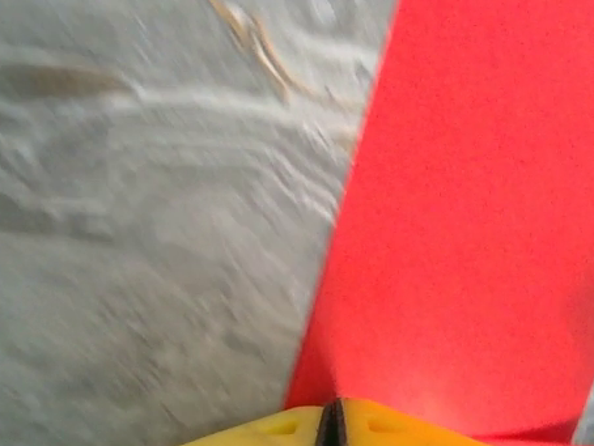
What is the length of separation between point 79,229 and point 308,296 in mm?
37

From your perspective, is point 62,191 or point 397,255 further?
point 397,255

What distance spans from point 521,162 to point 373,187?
39mm

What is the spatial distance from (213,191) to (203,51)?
0.02 metres

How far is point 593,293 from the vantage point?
0.426 feet

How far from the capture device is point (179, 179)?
0.07m

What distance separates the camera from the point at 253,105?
0.07m

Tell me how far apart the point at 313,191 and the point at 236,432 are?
38 millimetres

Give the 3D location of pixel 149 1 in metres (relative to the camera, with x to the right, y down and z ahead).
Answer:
(-0.018, -0.027, 0.064)

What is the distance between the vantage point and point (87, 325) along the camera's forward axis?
0.225 ft

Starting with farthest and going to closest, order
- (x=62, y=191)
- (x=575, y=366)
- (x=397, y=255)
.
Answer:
1. (x=575, y=366)
2. (x=397, y=255)
3. (x=62, y=191)

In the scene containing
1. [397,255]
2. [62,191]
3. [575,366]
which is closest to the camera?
[62,191]

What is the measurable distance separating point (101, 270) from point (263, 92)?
0.108 feet

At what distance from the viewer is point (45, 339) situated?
6.6 centimetres

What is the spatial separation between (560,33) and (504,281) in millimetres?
53

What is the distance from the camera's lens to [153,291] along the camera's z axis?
0.07m

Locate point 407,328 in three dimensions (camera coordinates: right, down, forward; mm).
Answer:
(22, 21, 99)

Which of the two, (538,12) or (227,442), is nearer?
(227,442)

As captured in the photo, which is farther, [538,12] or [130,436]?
[538,12]

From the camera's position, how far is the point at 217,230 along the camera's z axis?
0.07 metres

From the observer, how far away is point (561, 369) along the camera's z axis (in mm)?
130

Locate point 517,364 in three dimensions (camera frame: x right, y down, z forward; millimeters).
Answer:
(53, 34, 120)

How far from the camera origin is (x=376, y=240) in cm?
9.0
